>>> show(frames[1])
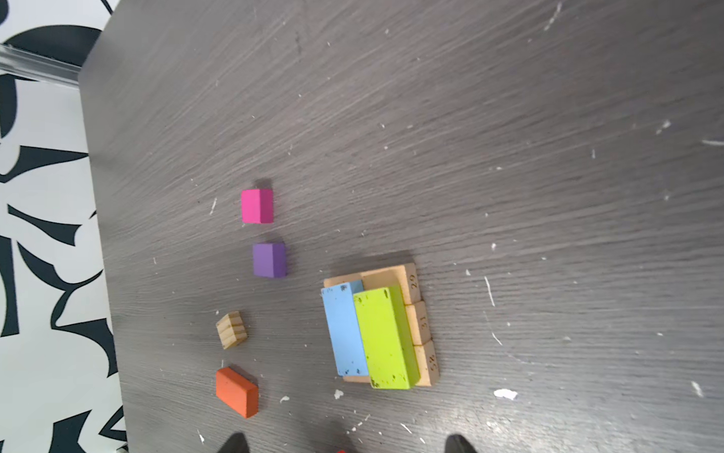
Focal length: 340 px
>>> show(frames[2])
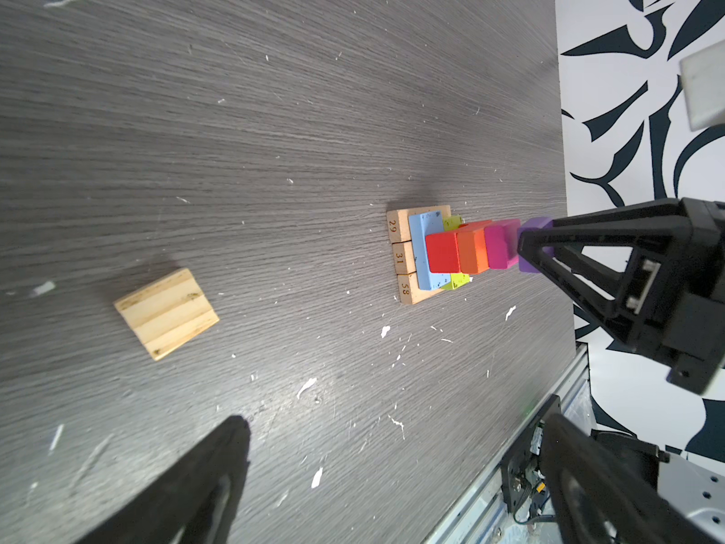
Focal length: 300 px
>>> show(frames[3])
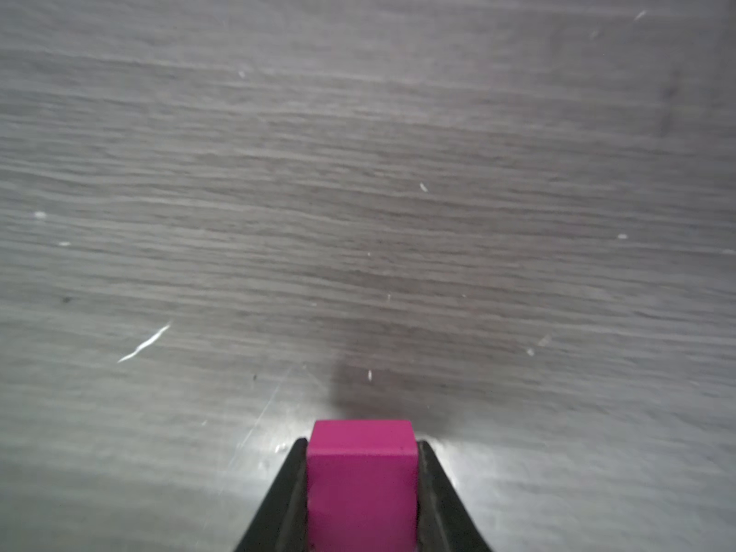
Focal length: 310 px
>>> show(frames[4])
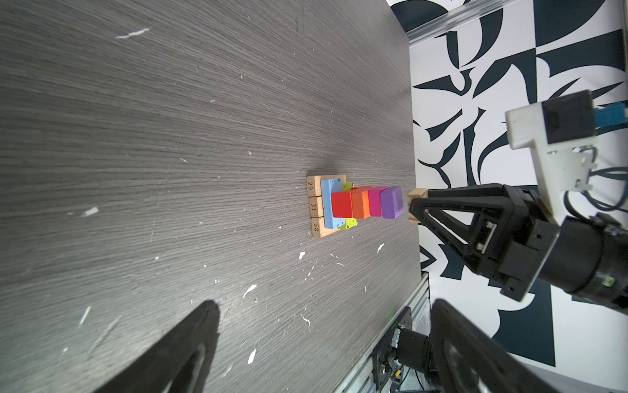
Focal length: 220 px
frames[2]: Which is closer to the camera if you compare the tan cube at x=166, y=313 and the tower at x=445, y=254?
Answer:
the tan cube
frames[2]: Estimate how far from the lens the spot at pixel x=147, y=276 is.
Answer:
15.8 centimeters
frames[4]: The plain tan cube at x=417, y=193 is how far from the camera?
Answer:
23.5 centimeters
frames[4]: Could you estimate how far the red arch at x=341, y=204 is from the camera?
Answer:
27.0 centimeters
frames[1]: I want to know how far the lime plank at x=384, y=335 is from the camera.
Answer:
21.2 centimeters
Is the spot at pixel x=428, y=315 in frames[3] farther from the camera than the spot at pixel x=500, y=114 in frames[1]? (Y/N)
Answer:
N
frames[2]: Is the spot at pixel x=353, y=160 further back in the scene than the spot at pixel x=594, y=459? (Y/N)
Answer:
Y
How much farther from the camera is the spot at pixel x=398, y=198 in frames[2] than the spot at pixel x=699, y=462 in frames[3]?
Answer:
16.0 centimeters
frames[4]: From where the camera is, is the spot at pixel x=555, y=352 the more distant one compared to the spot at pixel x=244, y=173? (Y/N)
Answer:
Y
